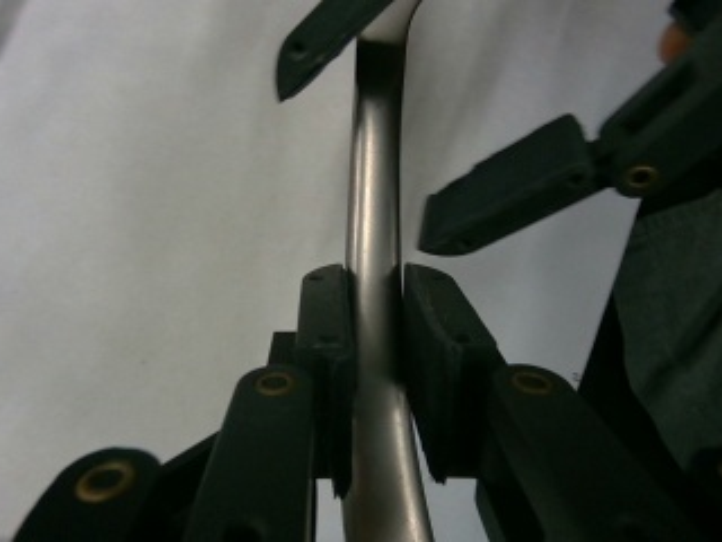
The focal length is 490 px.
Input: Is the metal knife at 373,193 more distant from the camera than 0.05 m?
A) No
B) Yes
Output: B
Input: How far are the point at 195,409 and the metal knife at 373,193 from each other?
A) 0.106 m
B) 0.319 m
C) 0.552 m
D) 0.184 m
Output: A
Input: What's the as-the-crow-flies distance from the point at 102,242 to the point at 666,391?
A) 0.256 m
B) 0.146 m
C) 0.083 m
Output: A
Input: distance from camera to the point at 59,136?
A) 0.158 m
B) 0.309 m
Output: A
